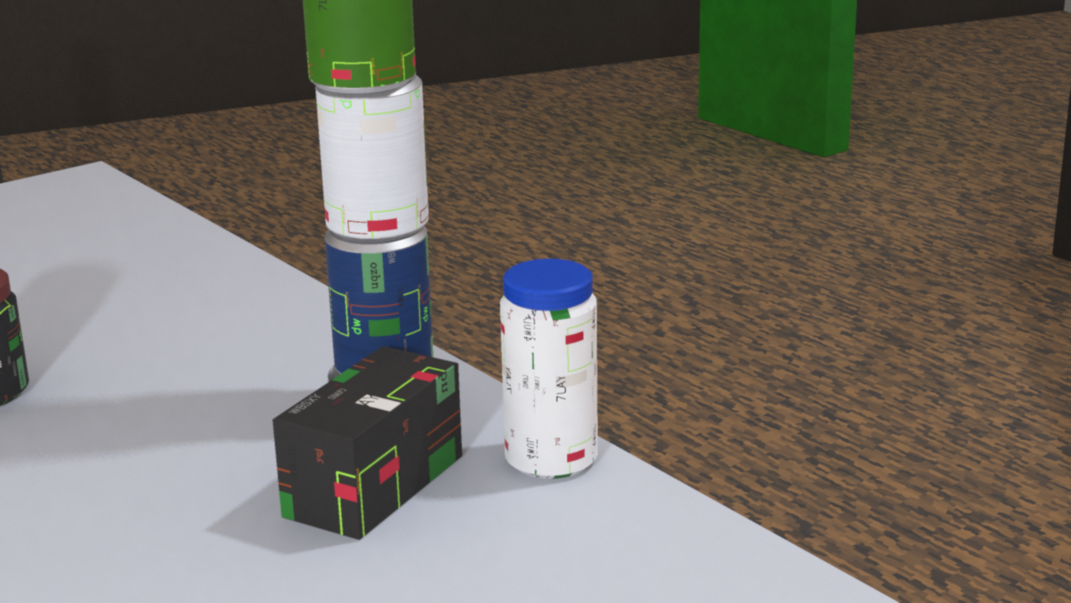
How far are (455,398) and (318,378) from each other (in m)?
0.188

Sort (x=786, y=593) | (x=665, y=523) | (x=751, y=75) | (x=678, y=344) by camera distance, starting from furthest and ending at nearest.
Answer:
(x=751, y=75) > (x=678, y=344) > (x=665, y=523) > (x=786, y=593)

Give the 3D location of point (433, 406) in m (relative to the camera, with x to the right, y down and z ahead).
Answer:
(-0.070, 0.072, 1.125)

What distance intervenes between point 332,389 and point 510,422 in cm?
12.5

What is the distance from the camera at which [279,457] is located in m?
1.081

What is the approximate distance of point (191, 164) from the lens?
4207 mm

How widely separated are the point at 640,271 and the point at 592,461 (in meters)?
2.341

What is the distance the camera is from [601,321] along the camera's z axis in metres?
3.242

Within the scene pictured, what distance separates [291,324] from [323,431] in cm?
35.7

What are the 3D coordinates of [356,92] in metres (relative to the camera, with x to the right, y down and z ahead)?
(-0.121, -0.142, 1.116)

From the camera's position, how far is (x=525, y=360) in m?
1.105

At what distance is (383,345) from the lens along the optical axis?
1188mm

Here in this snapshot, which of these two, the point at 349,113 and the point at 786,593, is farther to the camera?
the point at 349,113

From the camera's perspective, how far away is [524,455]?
1135 millimetres

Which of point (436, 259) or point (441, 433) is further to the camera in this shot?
point (436, 259)

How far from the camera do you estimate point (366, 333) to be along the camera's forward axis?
1184 mm

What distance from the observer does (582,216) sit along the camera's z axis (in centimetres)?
378.9

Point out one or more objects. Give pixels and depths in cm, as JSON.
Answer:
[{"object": "can", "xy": [373, 162], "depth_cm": 113.8}]
